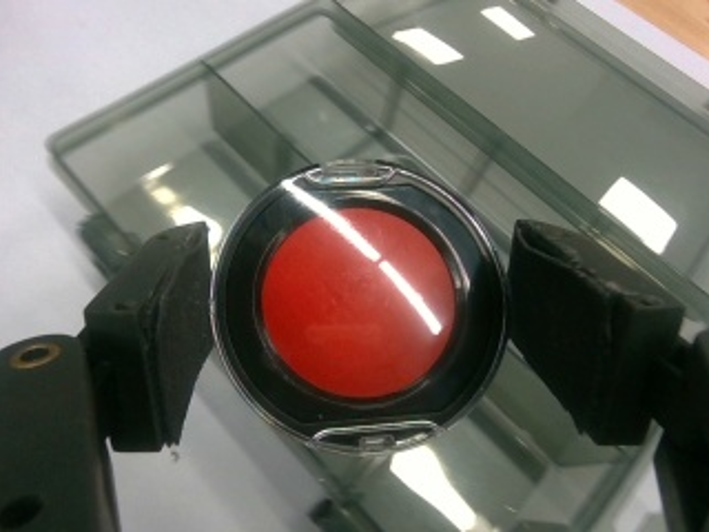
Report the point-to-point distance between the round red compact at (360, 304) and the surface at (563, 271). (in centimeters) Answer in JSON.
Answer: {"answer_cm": 3.5}
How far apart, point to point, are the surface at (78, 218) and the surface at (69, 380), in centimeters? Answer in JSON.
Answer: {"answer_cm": 15.2}
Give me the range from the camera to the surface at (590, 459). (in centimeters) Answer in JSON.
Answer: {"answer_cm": 17.4}
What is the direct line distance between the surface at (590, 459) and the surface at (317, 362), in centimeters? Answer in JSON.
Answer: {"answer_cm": 13.6}
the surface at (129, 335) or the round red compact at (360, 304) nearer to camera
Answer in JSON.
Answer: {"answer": "surface at (129, 335)"}
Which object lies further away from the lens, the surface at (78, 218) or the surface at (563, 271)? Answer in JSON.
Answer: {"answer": "surface at (78, 218)"}
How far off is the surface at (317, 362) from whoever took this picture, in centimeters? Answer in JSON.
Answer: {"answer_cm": 8.5}
